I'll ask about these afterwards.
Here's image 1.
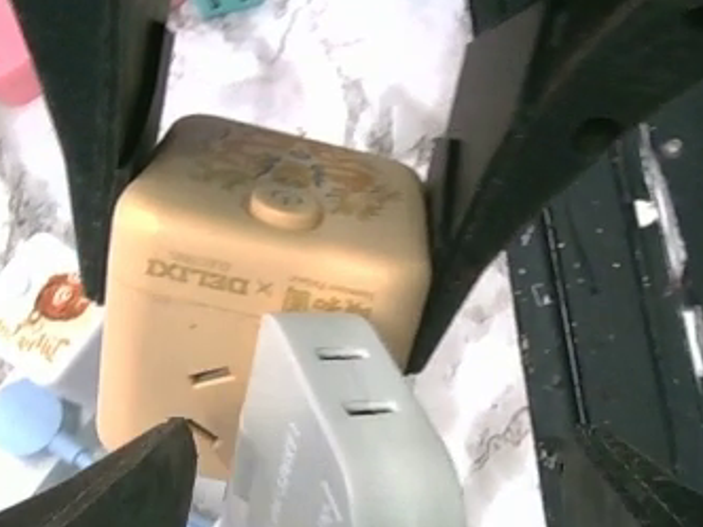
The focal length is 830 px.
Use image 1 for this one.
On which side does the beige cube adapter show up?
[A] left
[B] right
[A]
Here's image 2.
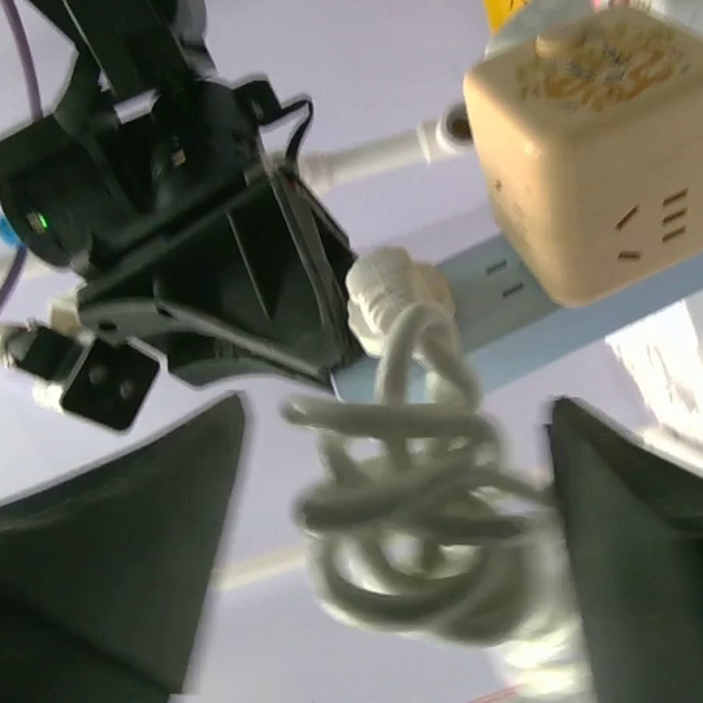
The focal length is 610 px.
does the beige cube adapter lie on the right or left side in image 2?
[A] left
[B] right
[B]
